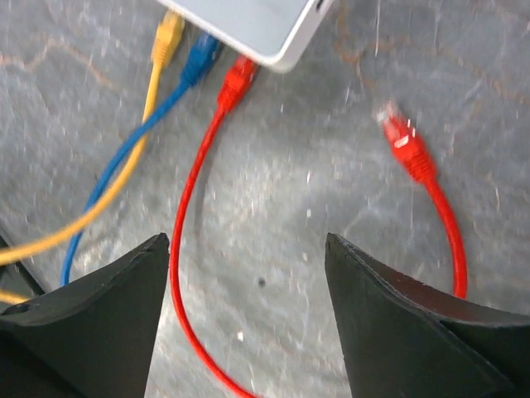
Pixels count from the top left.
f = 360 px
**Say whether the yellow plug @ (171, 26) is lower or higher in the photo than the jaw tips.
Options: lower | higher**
higher

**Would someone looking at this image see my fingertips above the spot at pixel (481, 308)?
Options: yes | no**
yes

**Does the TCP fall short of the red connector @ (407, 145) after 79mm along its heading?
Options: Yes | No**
No

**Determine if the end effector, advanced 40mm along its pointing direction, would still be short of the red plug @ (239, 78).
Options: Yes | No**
Yes

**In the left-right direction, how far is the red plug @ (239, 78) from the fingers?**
4mm left

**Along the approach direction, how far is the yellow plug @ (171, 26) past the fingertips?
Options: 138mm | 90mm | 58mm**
138mm

